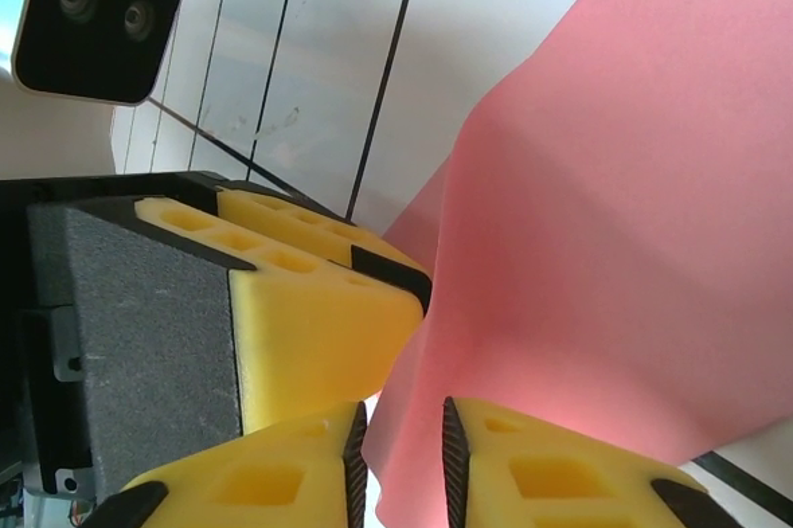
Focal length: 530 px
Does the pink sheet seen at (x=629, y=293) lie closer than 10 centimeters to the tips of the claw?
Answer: yes
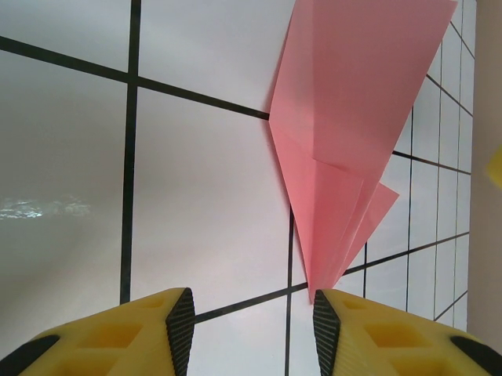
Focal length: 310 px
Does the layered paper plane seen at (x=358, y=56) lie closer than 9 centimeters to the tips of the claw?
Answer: no
